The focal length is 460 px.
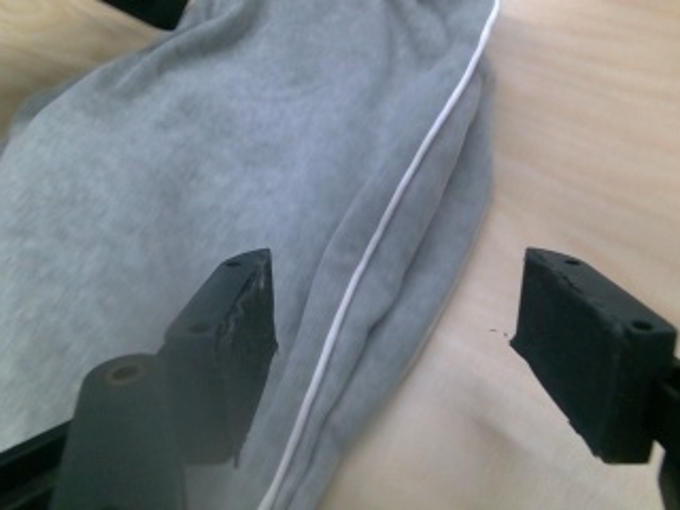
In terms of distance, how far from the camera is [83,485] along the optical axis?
47mm

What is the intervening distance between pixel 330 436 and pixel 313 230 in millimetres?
68

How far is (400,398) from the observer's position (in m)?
0.138

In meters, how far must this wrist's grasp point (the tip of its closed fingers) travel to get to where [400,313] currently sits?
0.043

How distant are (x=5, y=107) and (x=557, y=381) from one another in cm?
28.3

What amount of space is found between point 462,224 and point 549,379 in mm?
86

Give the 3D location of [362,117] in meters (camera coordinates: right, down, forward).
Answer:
(0.009, -0.054, 0.183)

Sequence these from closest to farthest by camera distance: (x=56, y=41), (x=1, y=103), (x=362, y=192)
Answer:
1. (x=362, y=192)
2. (x=1, y=103)
3. (x=56, y=41)

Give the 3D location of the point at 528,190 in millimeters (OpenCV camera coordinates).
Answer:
(71, -24, 171)

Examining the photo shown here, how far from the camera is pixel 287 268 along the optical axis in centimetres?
15.8

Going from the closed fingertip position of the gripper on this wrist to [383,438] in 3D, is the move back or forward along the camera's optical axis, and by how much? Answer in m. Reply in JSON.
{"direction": "forward", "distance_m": 0.020}

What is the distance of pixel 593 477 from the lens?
0.120 meters

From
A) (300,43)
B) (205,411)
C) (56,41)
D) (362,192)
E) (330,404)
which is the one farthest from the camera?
(56,41)

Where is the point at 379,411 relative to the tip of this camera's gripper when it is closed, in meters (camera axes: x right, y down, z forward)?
(-0.001, 0.040, 0.025)

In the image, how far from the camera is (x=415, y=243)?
15.8 cm

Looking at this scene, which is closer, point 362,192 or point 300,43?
point 362,192

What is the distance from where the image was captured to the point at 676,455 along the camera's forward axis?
62 millimetres

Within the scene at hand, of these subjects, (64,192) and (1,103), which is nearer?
(64,192)

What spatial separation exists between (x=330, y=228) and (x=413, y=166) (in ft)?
0.120

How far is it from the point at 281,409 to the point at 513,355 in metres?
0.072

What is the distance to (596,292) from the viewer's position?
0.078 metres

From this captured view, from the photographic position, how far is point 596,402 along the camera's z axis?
2.86 inches

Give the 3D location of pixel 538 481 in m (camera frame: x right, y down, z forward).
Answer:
(0.053, 0.061, 0.121)

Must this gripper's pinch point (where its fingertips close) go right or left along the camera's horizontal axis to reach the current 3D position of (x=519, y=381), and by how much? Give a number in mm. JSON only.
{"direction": "right", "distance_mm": 41}

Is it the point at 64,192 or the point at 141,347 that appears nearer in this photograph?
the point at 141,347

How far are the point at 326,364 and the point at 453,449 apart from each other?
4.5 centimetres

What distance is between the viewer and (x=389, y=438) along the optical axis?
13.2 cm
